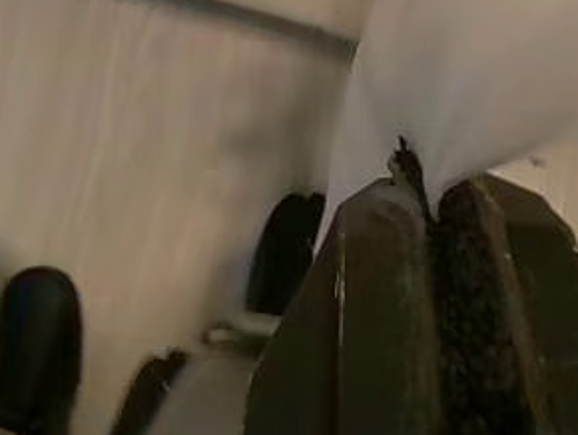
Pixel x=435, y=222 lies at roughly 8.0 centimeters from the camera.
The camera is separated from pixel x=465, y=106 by 8.5 centimeters.
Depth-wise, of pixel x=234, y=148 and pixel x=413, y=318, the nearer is pixel x=413, y=318.
